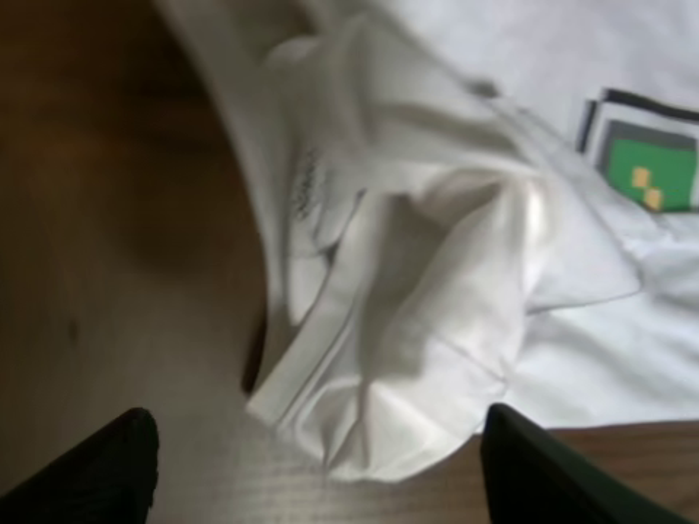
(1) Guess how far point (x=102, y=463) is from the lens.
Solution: 6.9 centimeters from the camera.
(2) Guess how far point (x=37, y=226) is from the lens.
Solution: 16.6 centimeters from the camera.
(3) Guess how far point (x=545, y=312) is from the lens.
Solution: 22.0 centimeters from the camera.
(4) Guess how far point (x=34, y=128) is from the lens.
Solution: 16.3 centimeters from the camera.
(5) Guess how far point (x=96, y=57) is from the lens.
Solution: 16.6 centimeters from the camera.
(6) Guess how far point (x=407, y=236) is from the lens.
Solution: 18.9 centimeters from the camera.
